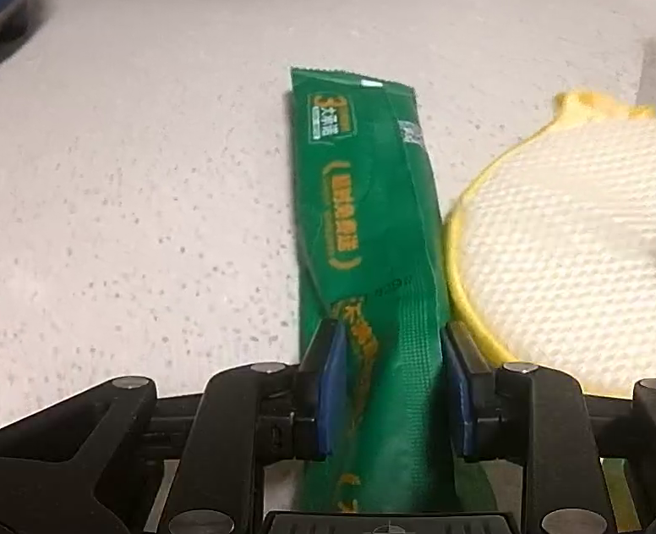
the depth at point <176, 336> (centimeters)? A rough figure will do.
19 cm from the camera.
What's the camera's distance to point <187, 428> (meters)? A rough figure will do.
Somewhere near 0.09 m.
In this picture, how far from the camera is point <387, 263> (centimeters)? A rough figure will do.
17 cm, roughly.
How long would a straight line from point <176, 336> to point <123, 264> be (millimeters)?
Around 42 mm, point to point.
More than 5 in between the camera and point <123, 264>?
yes
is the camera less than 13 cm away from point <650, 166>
no
